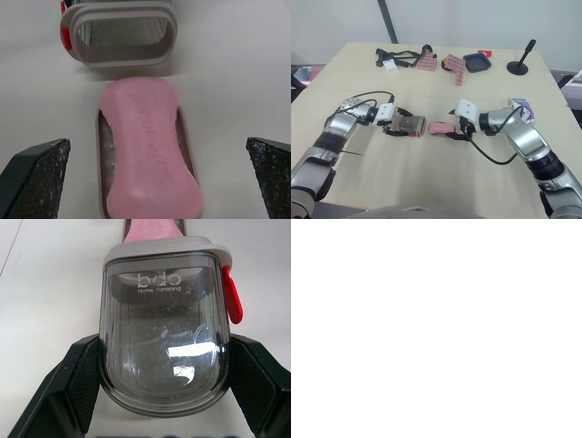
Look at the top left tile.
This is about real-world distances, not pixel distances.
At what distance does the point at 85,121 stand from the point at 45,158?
0.082m

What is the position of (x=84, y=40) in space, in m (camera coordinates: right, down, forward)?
(-0.038, -0.043, 0.167)

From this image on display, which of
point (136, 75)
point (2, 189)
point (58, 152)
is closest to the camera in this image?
point (2, 189)

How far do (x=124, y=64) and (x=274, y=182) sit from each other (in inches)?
4.31

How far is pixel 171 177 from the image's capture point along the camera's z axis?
115mm

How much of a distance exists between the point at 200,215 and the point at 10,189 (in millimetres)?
88

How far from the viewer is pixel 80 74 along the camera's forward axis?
18.2 centimetres

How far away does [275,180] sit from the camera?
8.2cm

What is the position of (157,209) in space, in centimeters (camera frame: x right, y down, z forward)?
(0.5, 4.1, 10.6)

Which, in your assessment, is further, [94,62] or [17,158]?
[94,62]

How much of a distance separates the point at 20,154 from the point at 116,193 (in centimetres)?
5.2

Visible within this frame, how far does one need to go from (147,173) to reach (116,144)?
0.081 feet

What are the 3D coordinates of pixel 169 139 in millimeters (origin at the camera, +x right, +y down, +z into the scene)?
(12, 15, 129)

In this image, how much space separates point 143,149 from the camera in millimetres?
123

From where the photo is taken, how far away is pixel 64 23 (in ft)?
0.491

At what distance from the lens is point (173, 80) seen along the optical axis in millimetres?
178

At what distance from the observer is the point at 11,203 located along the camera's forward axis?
0.183 ft

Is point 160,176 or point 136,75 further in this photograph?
point 136,75

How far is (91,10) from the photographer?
0.146m

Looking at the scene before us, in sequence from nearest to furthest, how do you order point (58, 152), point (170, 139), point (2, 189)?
point (2, 189) → point (58, 152) → point (170, 139)

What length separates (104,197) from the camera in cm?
12.4

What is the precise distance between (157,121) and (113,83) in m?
0.039
